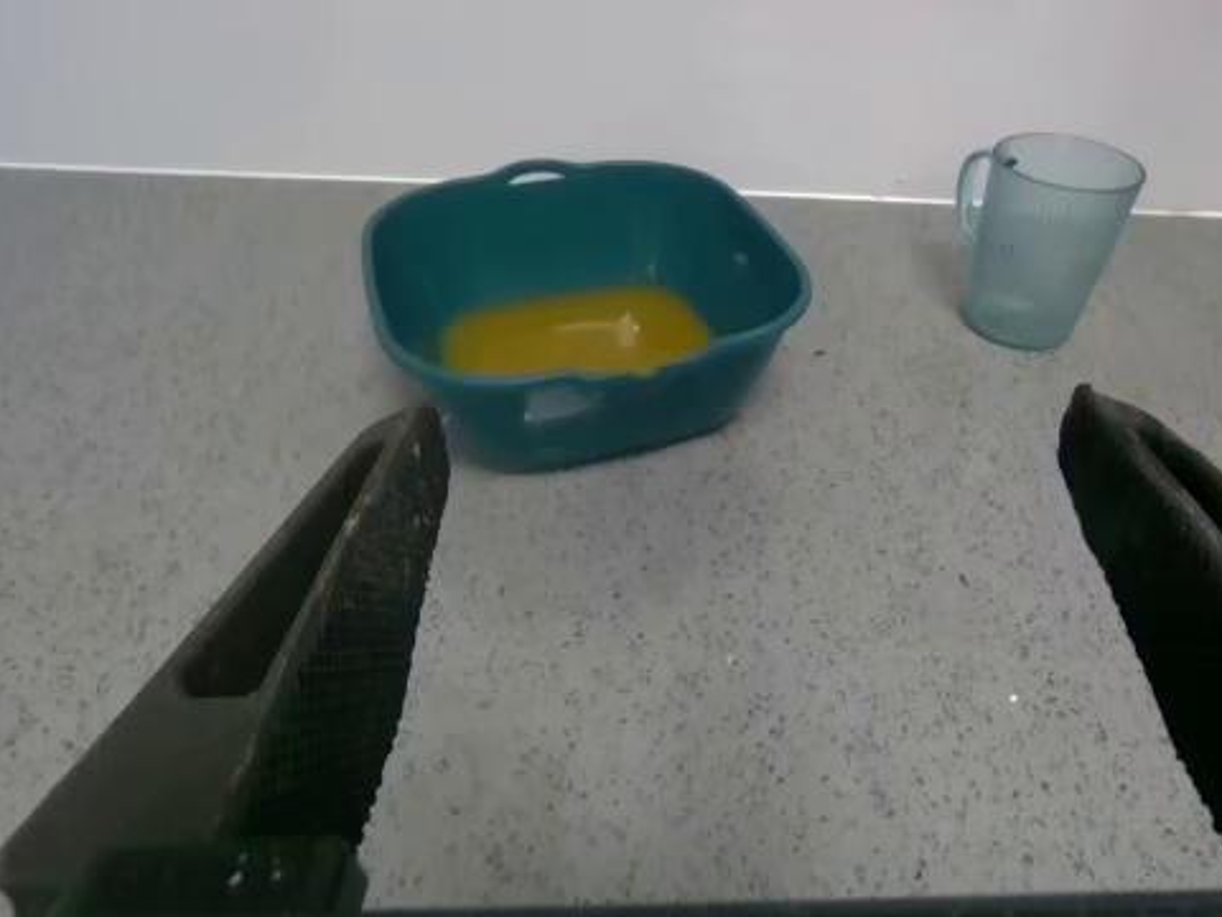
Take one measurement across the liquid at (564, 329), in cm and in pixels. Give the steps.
Actual span ≈ 15.7 cm
Endpoints: (443, 333), (705, 326)
Span in the image = sqrt((705 - 443)^2 + (333 - 326)^2) = 262 px
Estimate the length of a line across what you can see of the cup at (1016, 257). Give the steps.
Actual span ≈ 12.7 cm
Endpoints: (984, 334), (1069, 135)
Span in the image = sqrt((1069 - 984)^2 + (334 - 135)^2) = 216 px
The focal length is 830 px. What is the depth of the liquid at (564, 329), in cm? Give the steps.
Distance from the camera = focal length * actual span / span in the image = 830 * 15.7 / 262 = 49.7 cm
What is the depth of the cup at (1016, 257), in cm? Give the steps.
Distance from the camera = focal length * actual span / span in the image = 830 * 12.7 / 216 = 48.8 cm
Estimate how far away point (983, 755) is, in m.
0.308
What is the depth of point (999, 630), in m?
0.351
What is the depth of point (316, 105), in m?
0.635
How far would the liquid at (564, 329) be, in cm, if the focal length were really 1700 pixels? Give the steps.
Distance from the camera = focal length * actual span / span in the image = 1700 * 15.7 / 262 = 101.9 cm
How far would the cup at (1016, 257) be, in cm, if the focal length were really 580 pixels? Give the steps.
Distance from the camera = focal length * actual span / span in the image = 580 * 12.7 / 216 = 34.1 cm
